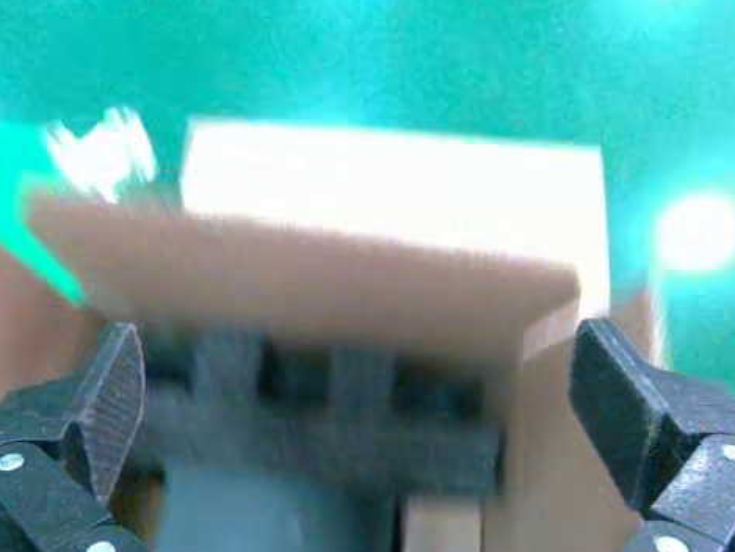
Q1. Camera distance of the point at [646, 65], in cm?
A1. Approx. 50.6 centimeters.

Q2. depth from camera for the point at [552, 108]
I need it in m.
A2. Approx. 0.492 meters.

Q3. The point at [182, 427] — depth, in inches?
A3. Approx. 10.6 inches.

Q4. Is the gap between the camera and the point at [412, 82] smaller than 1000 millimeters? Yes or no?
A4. Yes.

